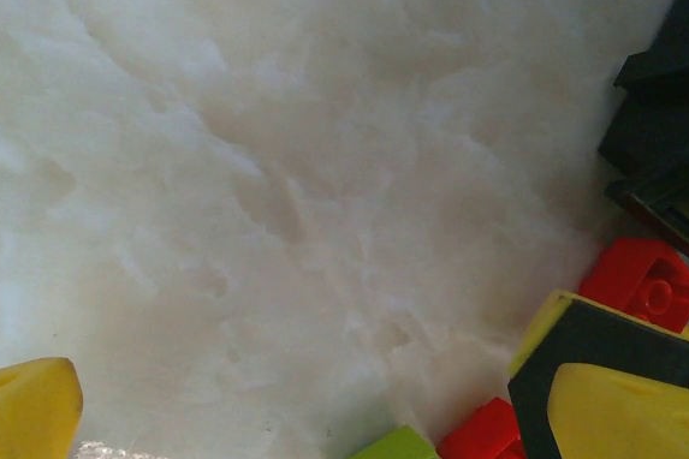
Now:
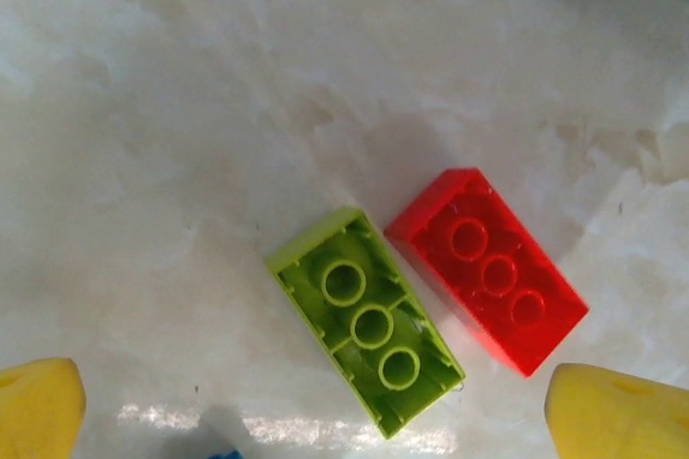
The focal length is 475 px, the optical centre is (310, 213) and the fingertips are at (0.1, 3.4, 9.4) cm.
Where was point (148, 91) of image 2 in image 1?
[257, 305]
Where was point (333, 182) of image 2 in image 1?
[400, 397]
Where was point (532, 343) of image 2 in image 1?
out of view
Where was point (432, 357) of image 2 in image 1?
out of view
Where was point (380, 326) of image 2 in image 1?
out of view
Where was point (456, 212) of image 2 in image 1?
[507, 452]
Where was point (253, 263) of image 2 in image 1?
out of view
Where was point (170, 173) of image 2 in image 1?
[262, 380]
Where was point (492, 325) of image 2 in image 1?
out of view
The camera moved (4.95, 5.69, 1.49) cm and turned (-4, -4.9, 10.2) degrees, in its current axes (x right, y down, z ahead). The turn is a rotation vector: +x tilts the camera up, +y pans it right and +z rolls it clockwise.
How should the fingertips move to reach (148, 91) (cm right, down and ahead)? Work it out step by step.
Match in image 1: (257, 305)
Lens distortion: small
Corrected for the turn = (257, 305) rotated by (4, 4.9, -10.2) degrees = (312, 275)
Shift in y = 275 - 91 = 184 px
Pixels from centre = 275 - 213 = 62 px
Depth = (focal length * move down - pixels from centre * move ahead) / shift = (475 * 5.69 - 62 * 1.49) / 184 = (2702.75 - 92.38) / 184 = 2610.37 / 184 = 14.2 cm
Right of the camera = (x - centre x) * depth / focal length = (148 - 310) * 14.2 / 475 = -4.8 cm
Down from the camera = (y - centre y) * depth / focal length = (91 - 213) * 14.2 / 475 = -3.6 cm
From the fingertips = (right, down, depth) - fingertips = (-4.8, -3.6, 14.2) - (0.1, 3.4, 9.4) = (-4.9, -7.0, 4.8) cm
Between the fingers? no
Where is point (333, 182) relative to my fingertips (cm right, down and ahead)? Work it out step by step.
Match in image 1: (400, 397)
Lens distortion: small
Corrected for the turn = (400, 397) rotated by (4, 4.9, -10.2) degrees = (469, 341)
Shift in y = 341 - 182 = 159 px
Pixels from centre = 341 - 213 = 128 px
Depth = (focal length * move down - pixels from centre * move ahead) / shift = (475 * 5.69 - 128 * 1.49) / 159 = (2702.75 - 190.72) / 159 = 2512.03 / 159 = 15.8 cm
Right of the camera = (x - centre x) * depth / focal length = (333 - 310) * 15.8 / 475 = 0.8 cm
Down from the camera = (y - centre y) * depth / focal length = (182 - 213) * 15.8 / 475 = -1.0 cm
From the fingertips = (right, down, depth) - fingertips = (0.8, -1.0, 15.8) - (0.1, 3.4, 9.4) = (0.7, -4.4, 6.4) cm
Between the fingers? no
